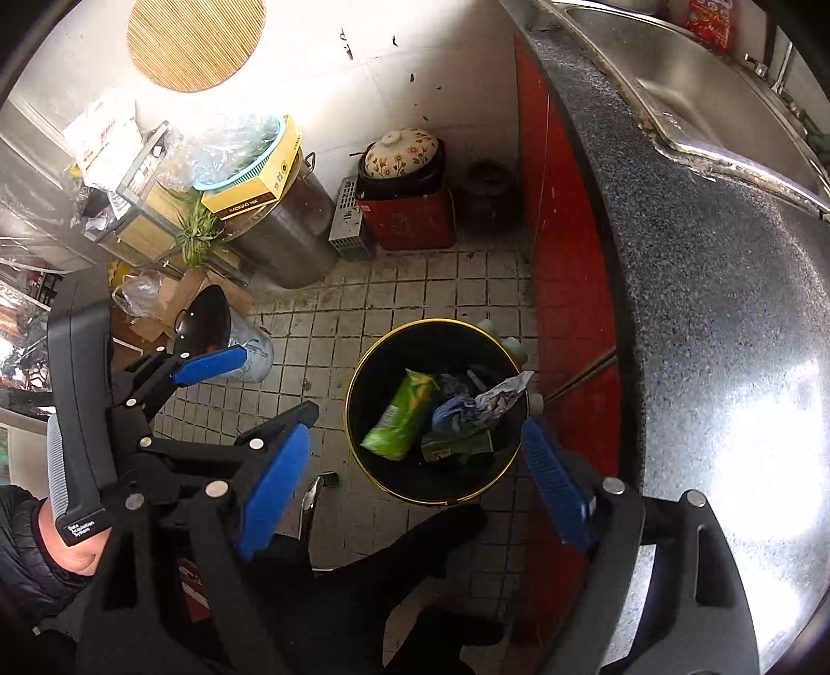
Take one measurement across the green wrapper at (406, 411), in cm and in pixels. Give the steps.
Real size: about 13.2 cm
Endpoints: (379, 455), (429, 376)
Size in the image = sqrt((429 - 379)^2 + (455 - 376)^2) = 93 px
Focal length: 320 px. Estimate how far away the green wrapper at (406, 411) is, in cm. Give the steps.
Depth = focal length * real size / size in the image = 320 * 13.2 / 93 = 45.4 cm
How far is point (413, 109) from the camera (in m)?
0.771
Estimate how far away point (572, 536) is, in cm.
6.6
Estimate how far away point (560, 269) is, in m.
0.460
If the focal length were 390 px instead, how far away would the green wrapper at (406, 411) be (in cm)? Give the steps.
Depth = focal length * real size / size in the image = 390 * 13.2 / 93 = 55.4 cm
